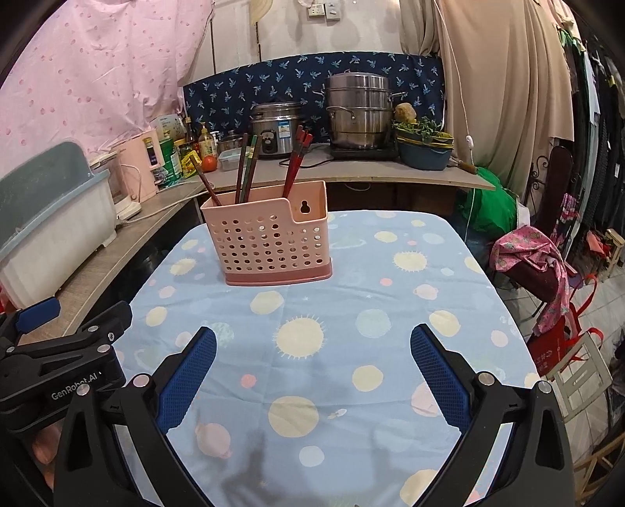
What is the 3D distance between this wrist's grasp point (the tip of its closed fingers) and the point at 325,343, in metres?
0.176

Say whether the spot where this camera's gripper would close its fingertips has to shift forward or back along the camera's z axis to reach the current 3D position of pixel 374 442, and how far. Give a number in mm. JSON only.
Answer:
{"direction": "forward", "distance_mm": 55}

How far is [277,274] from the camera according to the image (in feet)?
1.258

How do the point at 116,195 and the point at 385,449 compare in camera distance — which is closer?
the point at 385,449

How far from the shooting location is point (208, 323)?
0.330 m

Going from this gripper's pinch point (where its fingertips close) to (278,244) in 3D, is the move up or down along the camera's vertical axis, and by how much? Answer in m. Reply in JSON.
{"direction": "up", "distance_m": 0.062}

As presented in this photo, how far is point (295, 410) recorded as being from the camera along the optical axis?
0.223 metres

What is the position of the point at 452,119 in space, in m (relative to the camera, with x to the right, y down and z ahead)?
(0.691, -0.712, 0.905)

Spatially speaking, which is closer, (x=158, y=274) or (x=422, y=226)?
(x=158, y=274)

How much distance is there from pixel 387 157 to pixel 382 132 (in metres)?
0.105

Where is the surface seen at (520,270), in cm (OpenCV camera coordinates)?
(87.8, 3.4, 75.0)

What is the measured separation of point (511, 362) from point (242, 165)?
48.5cm

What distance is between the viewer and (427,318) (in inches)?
11.85

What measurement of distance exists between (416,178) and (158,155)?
89.7 cm

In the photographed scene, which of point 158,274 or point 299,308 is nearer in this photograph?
point 299,308

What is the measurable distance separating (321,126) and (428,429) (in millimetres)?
1334

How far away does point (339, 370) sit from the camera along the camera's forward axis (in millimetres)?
259

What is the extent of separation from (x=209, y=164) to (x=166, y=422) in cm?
109.1

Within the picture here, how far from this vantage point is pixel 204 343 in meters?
0.098

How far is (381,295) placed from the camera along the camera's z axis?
34.7 cm

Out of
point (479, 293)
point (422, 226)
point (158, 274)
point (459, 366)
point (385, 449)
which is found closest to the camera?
point (459, 366)

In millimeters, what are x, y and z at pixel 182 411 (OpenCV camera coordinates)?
(-50, 57, 69)

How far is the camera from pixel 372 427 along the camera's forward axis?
0.198 metres

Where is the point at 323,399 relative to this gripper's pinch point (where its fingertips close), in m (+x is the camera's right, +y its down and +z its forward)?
(0.009, 0.112, 0.102)

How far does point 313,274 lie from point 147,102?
1.189m

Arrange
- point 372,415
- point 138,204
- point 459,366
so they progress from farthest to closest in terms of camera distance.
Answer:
1. point 138,204
2. point 372,415
3. point 459,366

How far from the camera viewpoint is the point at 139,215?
57.7 centimetres
